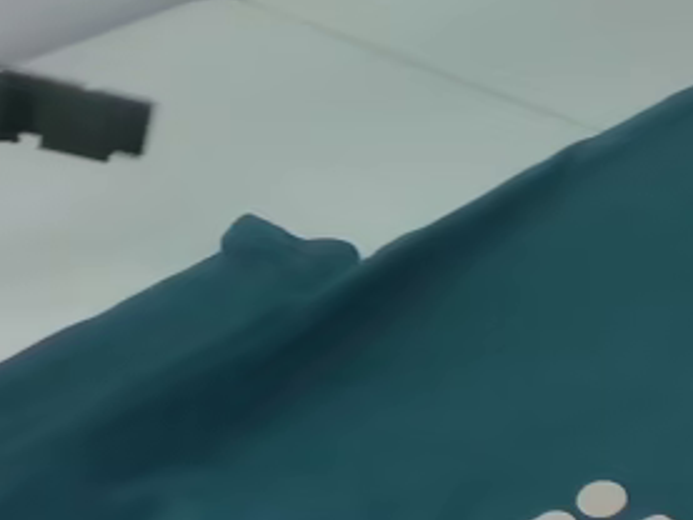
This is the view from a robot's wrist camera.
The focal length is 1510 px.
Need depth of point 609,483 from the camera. Looks like 43.0 cm.
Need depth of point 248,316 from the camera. Looks like 55.0 cm.
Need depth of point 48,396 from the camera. Looks like 53.4 cm.
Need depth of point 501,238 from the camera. Looks like 56.8 cm.
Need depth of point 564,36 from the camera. Looks like 74.7 cm.
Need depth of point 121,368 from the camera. Looks like 54.1 cm.
